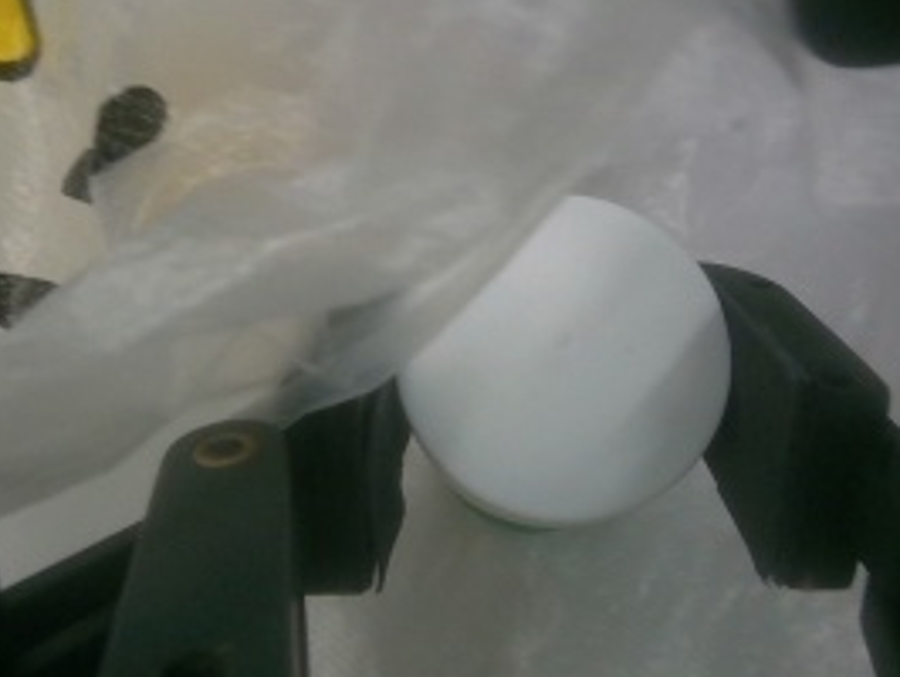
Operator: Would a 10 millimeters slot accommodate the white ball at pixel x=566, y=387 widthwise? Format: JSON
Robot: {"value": false}
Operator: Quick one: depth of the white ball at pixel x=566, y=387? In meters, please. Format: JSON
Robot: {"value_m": 0.074}
